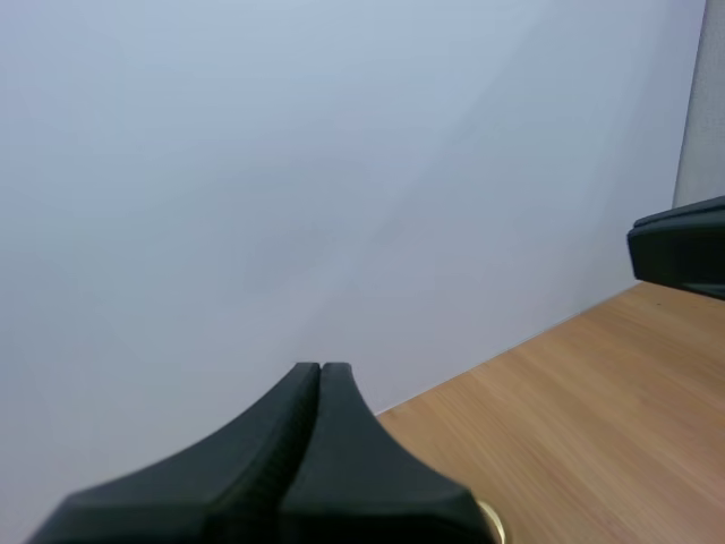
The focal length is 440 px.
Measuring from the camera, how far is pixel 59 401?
404 mm

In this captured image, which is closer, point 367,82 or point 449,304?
point 367,82

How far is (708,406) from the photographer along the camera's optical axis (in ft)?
1.679

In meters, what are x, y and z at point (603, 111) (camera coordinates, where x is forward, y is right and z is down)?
(0.549, 0.292, -0.200)

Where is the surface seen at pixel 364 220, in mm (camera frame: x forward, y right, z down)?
(466, -7, -53)

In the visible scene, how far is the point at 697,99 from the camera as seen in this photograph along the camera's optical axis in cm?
60.7

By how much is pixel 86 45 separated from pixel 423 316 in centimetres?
42.5

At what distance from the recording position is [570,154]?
554 millimetres

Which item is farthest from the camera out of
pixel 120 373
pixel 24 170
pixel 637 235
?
pixel 120 373

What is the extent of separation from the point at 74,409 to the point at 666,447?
612mm

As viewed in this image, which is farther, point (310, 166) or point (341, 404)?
point (310, 166)

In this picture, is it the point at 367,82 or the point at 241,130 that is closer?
the point at 241,130

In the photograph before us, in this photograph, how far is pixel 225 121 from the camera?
0.369 meters

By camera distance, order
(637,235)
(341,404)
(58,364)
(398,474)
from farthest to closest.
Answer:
(58,364) > (637,235) > (341,404) > (398,474)

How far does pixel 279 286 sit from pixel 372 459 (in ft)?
1.307

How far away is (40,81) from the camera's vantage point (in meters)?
0.306

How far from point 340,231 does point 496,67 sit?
9.40 inches

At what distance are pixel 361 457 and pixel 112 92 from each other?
0.361m

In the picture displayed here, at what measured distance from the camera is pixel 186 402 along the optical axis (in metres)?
0.463

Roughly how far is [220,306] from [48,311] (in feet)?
0.461

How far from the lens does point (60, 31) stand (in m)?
0.300

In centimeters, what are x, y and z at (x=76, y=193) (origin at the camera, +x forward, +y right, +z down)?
(34.2, -23.1, -6.1)

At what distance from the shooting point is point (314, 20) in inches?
14.46
